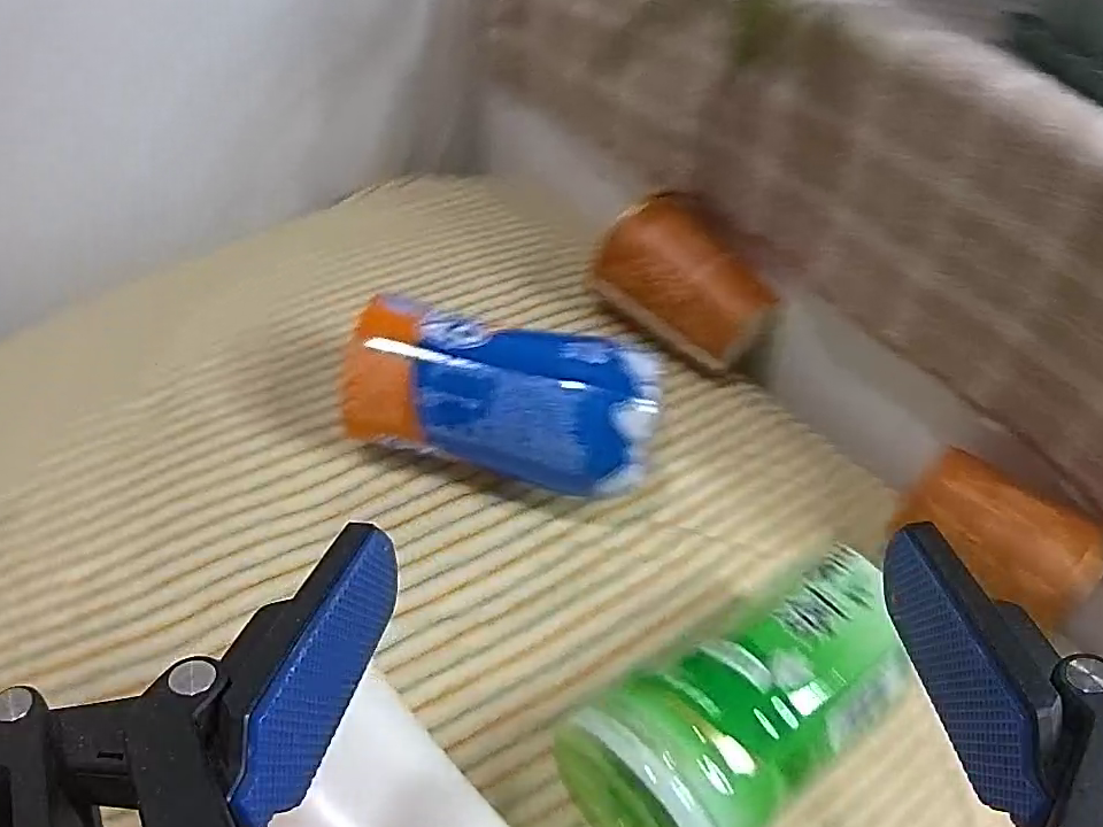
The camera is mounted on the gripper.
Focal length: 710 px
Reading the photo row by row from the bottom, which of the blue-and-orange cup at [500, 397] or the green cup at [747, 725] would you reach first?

the green cup

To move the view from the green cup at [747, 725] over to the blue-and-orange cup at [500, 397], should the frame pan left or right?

left

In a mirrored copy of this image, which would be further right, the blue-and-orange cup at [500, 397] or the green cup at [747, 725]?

the blue-and-orange cup

